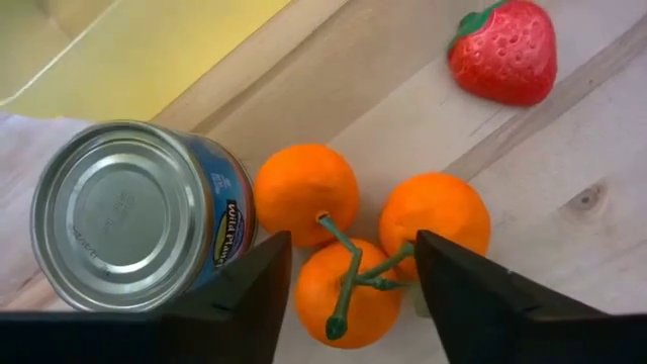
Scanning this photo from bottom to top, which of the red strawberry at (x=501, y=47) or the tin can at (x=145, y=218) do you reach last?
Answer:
the red strawberry
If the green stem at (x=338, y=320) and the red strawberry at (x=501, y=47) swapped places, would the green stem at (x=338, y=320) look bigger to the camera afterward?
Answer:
no
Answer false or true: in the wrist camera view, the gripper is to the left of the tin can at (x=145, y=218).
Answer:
false
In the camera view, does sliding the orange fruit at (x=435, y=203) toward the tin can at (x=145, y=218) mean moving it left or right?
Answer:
left
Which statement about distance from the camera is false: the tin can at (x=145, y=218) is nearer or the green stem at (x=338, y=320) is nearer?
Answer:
the tin can is nearer
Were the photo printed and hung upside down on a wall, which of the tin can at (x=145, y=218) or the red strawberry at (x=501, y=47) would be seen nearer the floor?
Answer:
the red strawberry
